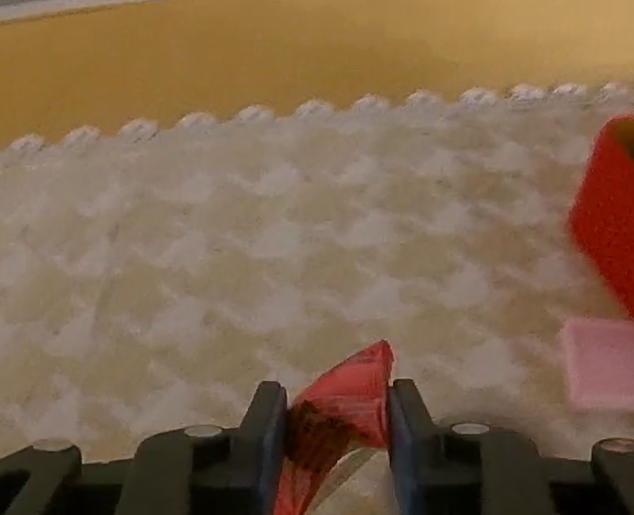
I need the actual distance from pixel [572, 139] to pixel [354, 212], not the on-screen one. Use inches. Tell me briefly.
~6 inches

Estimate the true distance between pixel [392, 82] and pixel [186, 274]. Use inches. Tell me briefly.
Around 8 inches, point to point.

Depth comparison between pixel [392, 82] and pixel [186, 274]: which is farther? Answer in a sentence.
Pixel [392, 82] is deeper.

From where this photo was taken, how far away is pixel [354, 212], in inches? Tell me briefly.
About 14 inches.

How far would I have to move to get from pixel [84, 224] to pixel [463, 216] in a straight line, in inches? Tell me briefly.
8 inches

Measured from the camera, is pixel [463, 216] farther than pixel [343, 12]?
no

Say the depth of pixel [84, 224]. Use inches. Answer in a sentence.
I'd say 13 inches.

